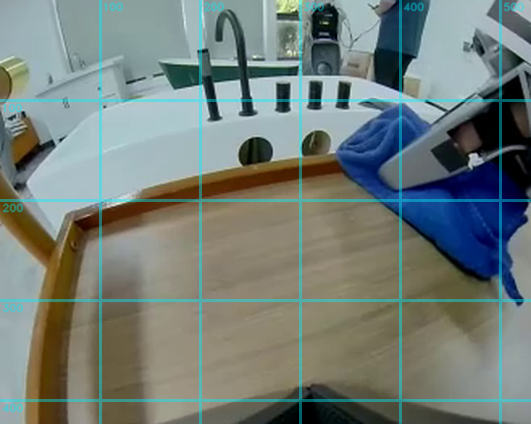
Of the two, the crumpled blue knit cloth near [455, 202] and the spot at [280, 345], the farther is the crumpled blue knit cloth near [455, 202].
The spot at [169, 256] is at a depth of 6.3 inches.
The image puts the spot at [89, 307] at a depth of 5.3 inches.
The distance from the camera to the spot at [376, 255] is 5.8 inches.
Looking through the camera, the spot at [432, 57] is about 121.6 inches away.
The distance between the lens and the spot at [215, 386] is 3.8 inches.
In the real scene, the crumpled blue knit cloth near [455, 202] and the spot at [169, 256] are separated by 7.7 inches, point to point.
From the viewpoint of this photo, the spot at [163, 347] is 4.5 inches away.
